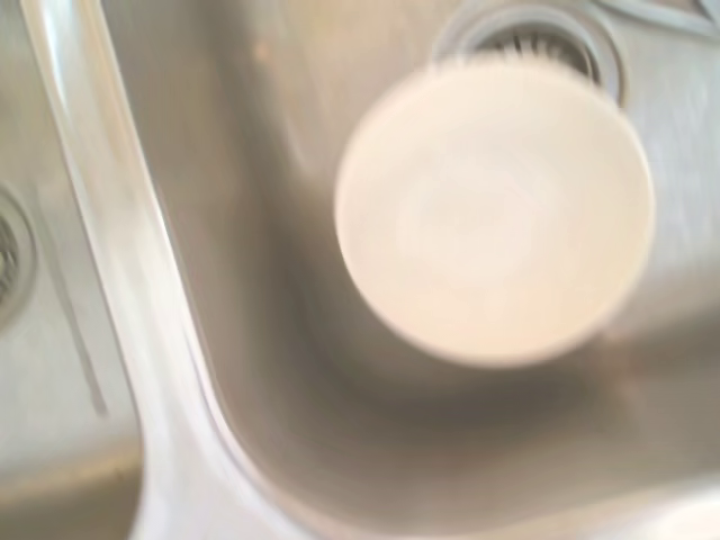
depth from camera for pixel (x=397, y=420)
38.7 centimeters.

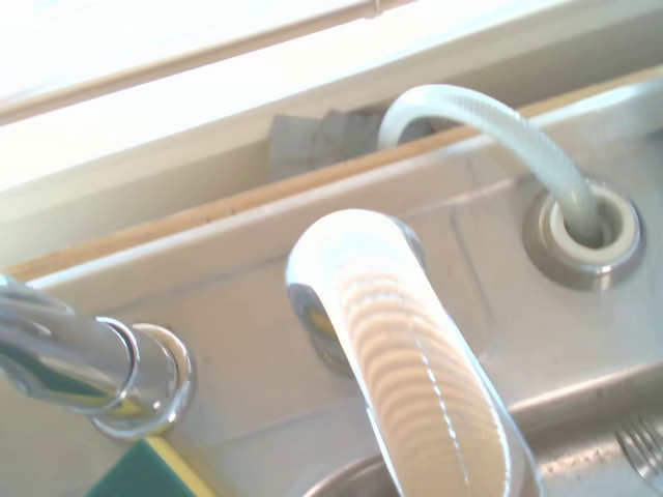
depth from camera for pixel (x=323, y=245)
18.4 centimeters.

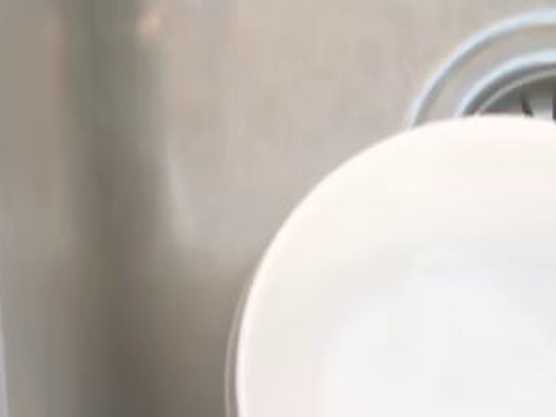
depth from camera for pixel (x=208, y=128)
43.3 centimeters.

